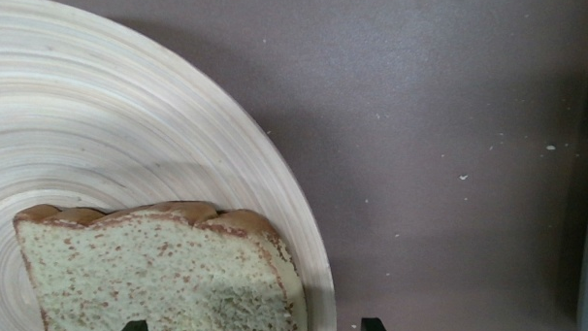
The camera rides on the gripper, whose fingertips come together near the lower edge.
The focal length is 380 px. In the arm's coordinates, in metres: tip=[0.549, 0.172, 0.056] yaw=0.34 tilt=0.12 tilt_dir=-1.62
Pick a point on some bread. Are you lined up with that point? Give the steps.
Bread: pixel (212, 279)
Spot straight below the gripper: (257, 311)
Gap right in the picture ≈ -0.022 m
Gap up in the picture ≈ 0.014 m
Picture right, in the arm's axes = (cos(yaw), sin(yaw)) = (cos(0.34), sin(0.34)) = (0.943, 0.333)
Picture up, in the arm's axes = (-sin(yaw), cos(yaw)) = (-0.333, 0.943)
Move = gap right × picture right + gap up × picture up = -0.022 × (0.943, 0.333) + 0.014 × (-0.333, 0.943) = (-0.025, 0.006) m
New position = tip + move = (0.549, 0.172) + (-0.025, 0.006) = (0.524, 0.178) m
Distance to move = √((-0.025)² + 0.006²) = 0.026 m
Lined up (within 0.02 m)? 0.026 ≥ 0.02, so no
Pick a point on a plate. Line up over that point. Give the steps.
Plate: pixel (86, 115)
Spot straight below the gripper: (257, 311)
Gap right in the picture ≈ -0.083 m
Gap up in the picture ≈ 0.091 m
Picture right, in the arm's axes = (cos(yaw), sin(yaw)) = (cos(0.34), sin(0.34)) = (0.943, 0.333)
Picture up, in the arm's axes = (-sin(yaw), cos(yaw)) = (-0.333, 0.943)
Move = gap right × picture right + gap up × picture up = -0.083 × (0.943, 0.333) + 0.091 × (-0.333, 0.943) = (-0.109, 0.058) m
New position = tip + move = (0.549, 0.172) + (-0.109, 0.058) = (0.440, 0.230) m
Distance to move = √((-0.109)² + 0.058²) = 0.123 m
Lined up already (within 0.02 m)? 0.123 ≥ 0.02, so no
